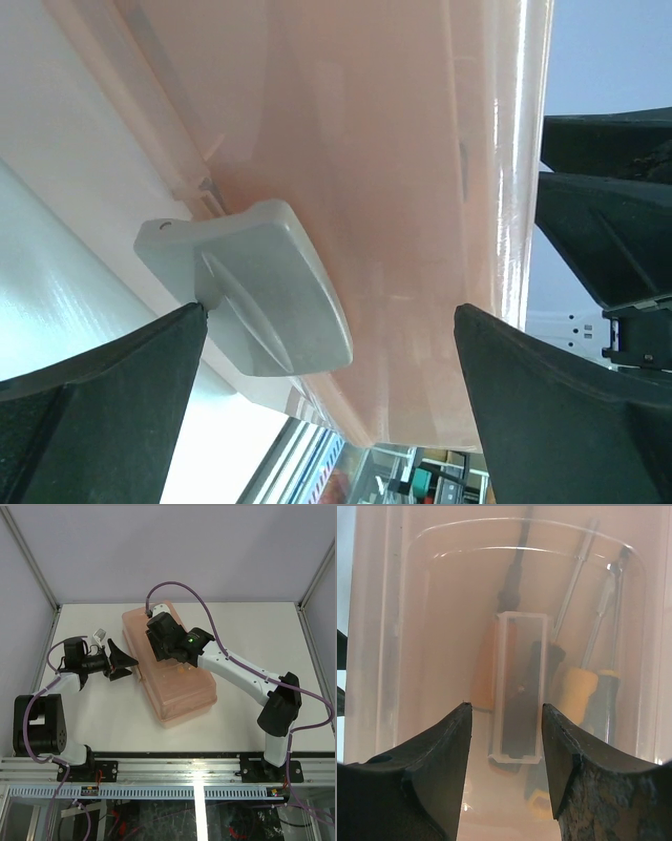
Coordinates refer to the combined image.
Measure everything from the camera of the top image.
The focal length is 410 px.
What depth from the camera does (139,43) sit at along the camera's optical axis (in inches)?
4.05

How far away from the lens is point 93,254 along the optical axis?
0.726 ft

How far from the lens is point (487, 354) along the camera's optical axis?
0.12 metres

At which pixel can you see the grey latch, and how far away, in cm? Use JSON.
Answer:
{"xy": [263, 289], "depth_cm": 13.0}

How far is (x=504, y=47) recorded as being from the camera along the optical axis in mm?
91

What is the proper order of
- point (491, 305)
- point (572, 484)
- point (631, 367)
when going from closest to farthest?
point (572, 484) → point (491, 305) → point (631, 367)

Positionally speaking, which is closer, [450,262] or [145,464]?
[145,464]

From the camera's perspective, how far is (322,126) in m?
0.11

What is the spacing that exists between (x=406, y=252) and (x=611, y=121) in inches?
5.42

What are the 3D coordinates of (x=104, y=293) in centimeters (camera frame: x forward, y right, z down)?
(22.7, -13.2, 2.0)

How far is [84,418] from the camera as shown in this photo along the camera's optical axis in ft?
0.25

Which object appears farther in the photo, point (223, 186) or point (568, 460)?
point (223, 186)

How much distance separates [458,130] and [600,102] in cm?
76.8

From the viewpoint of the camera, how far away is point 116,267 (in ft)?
0.74

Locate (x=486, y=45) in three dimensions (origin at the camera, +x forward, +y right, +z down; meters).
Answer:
(0.091, 0.033, -0.048)

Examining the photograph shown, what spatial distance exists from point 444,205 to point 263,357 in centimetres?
8.5

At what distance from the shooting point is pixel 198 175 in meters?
0.12

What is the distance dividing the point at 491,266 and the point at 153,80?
115mm
